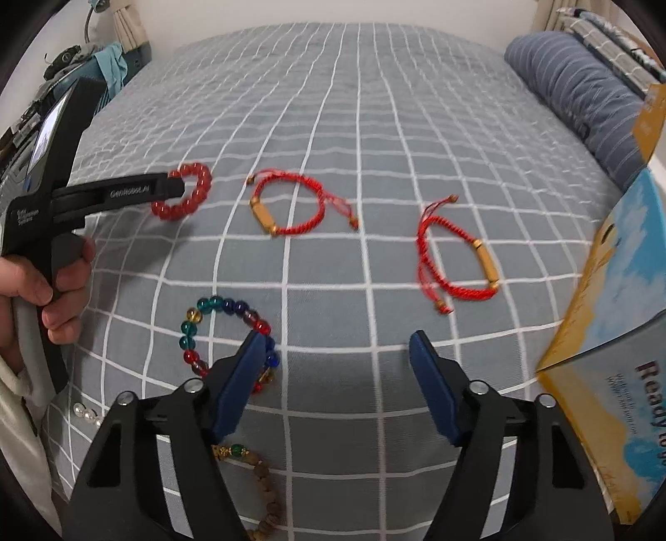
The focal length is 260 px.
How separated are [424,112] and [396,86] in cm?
11.7

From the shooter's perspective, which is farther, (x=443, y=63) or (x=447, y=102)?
(x=443, y=63)

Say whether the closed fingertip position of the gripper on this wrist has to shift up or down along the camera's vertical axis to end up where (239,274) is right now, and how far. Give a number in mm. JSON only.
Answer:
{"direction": "up", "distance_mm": 35}

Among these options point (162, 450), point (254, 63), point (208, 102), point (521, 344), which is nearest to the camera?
point (162, 450)

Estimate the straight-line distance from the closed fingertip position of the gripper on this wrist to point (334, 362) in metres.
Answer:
0.01

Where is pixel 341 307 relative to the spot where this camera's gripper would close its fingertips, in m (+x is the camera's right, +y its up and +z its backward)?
(0.000, 0.016, -0.016)

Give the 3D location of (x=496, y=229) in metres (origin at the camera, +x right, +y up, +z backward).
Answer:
(0.128, 0.034, -0.181)

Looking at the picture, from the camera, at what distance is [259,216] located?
0.17 metres

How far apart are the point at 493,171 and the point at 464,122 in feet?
0.44

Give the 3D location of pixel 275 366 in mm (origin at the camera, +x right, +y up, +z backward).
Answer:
(-35, -52, -130)

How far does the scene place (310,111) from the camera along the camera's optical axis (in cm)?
28.8

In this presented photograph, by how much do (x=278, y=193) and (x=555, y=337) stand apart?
0.24 metres

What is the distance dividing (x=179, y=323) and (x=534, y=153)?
467 millimetres

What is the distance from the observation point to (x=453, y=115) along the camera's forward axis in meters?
0.31

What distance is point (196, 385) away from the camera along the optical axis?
0.07 meters

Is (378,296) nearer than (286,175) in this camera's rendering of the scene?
Yes

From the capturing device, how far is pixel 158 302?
146 millimetres

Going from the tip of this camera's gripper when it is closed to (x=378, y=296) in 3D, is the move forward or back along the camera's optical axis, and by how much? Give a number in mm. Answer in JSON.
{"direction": "forward", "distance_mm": 20}

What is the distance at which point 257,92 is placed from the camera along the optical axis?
0.34m

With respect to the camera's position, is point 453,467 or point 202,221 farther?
point 202,221

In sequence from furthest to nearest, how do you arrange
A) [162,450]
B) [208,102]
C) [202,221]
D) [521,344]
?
[208,102]
[202,221]
[521,344]
[162,450]

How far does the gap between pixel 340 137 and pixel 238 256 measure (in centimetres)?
17.1

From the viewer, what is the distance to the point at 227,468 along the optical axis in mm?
101

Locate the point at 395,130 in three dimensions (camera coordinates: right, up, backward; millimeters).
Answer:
(64, 162, -260)

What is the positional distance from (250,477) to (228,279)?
0.402ft

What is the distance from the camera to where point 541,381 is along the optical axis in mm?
121

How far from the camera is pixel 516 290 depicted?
152mm
